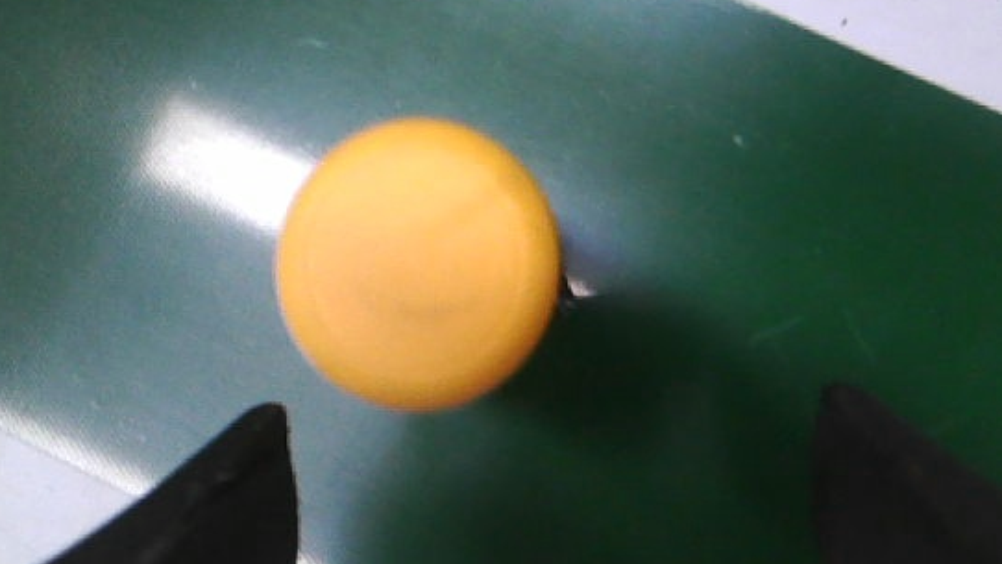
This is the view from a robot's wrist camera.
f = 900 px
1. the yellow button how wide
1.3 in
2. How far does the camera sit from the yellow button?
4.2 in
